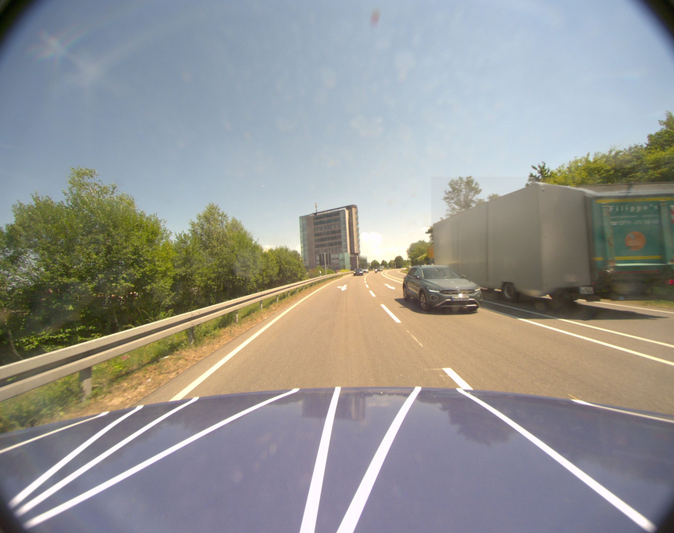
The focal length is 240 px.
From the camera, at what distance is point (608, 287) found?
6.18 metres

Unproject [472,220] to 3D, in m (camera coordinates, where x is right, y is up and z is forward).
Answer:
(14.98, 5.45, 26.50)

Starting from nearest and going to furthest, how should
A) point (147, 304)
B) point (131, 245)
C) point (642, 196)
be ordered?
point (642, 196) → point (131, 245) → point (147, 304)

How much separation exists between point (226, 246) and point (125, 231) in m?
10.1

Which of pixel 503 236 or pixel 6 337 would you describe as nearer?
pixel 503 236

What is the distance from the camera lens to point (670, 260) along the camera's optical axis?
4904 millimetres

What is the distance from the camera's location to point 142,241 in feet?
44.5

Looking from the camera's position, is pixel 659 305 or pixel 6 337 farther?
pixel 6 337

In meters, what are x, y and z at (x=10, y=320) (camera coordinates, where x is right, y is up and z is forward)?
(-13.57, -2.13, 9.78)

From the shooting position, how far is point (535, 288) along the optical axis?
7853 millimetres

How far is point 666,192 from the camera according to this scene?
16.4ft

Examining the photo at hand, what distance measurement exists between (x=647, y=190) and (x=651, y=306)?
2.53m

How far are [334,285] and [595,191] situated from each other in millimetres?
17814

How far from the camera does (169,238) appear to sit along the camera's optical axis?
15578mm

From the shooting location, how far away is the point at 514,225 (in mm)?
8721

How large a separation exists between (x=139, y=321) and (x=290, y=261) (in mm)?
25300

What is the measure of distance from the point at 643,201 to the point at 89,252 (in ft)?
64.3

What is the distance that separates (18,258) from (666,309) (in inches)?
824

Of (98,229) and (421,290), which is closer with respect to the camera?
(421,290)

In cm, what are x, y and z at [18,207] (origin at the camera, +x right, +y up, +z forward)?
(-1399, 268, 1037)

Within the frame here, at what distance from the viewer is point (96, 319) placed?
41.3ft

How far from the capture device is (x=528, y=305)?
822 centimetres

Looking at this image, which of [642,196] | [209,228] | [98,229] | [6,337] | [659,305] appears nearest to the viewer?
[642,196]
